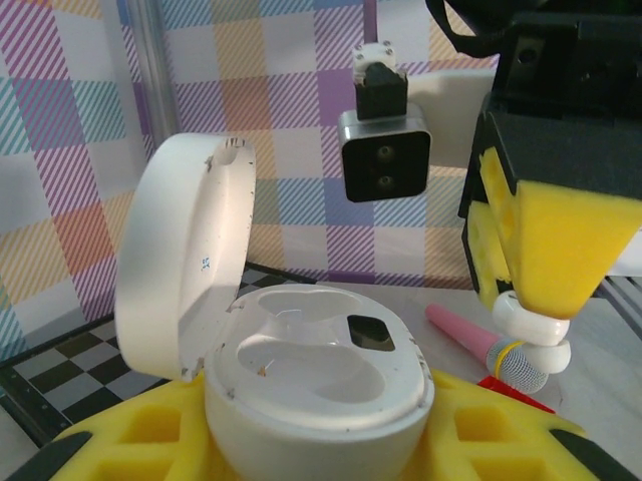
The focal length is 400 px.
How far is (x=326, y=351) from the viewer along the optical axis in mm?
67

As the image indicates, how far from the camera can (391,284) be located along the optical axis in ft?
2.393

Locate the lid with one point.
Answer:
(186, 269)

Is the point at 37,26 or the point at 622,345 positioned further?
the point at 37,26

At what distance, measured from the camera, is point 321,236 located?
0.737 m

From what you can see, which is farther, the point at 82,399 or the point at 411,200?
the point at 411,200

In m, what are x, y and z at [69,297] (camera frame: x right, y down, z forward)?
(-0.351, 0.079, 0.558)

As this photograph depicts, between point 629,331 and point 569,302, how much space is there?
19.50 inches

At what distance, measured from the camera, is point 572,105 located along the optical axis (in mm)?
143

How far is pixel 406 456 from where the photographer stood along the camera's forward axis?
59 mm

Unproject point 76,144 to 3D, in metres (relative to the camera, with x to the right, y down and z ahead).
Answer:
(-0.346, -0.141, 0.566)

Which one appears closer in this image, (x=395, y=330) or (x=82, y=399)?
(x=395, y=330)

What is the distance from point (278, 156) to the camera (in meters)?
0.709

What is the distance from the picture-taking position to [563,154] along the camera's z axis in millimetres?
120

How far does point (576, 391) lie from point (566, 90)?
364 mm

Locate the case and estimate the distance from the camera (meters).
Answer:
(313, 386), 0.061 meters

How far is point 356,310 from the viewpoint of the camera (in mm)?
88

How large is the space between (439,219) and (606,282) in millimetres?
267

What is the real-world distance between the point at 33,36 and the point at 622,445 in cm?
77.6
